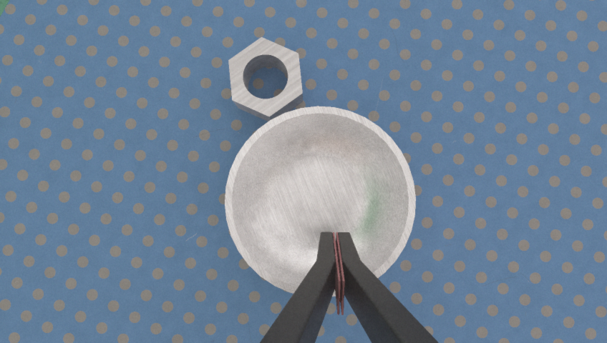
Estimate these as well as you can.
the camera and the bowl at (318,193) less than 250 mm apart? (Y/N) Y
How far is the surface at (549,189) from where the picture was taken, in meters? roughly 0.185 m
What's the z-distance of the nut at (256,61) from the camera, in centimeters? roughly 17.7 cm
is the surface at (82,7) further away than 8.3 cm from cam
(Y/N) Y
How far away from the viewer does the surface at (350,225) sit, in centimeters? roughly 18.0 cm
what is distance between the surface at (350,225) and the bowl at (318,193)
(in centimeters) roughly 2.2 cm
